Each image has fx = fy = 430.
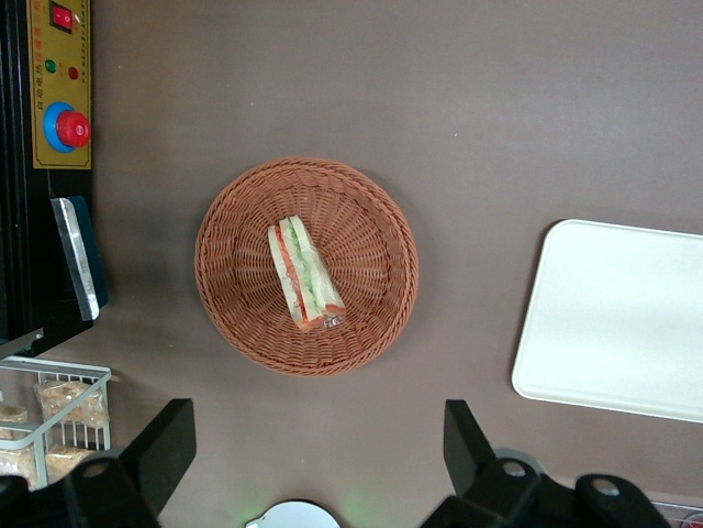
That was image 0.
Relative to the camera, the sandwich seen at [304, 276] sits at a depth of 51.4 centimeters.
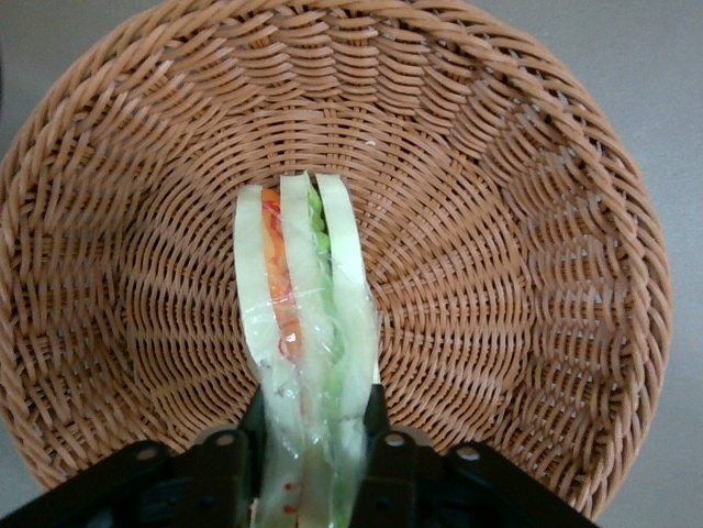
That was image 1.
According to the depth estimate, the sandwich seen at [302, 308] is 15.2 centimeters from the camera.
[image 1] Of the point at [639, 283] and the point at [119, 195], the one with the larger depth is the point at [119, 195].
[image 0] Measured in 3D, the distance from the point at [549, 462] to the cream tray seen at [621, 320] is 24.8 centimeters.
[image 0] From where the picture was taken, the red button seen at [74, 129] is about 50.3 centimeters away.
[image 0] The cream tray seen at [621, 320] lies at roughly 58.7 centimeters from the camera.
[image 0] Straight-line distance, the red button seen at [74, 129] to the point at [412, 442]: 63.2 centimeters.
